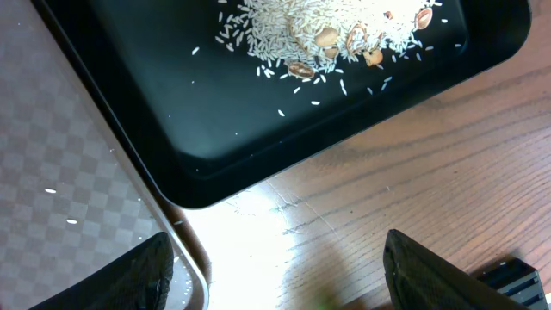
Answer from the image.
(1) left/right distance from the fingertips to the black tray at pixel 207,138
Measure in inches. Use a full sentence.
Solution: To line the gripper up with the black tray at pixel 207,138, it needs to move 2.0 in to the left.
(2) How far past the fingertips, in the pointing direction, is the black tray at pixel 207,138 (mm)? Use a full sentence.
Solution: The fingertips would come level with the black tray at pixel 207,138 after a forward move of 130 mm.
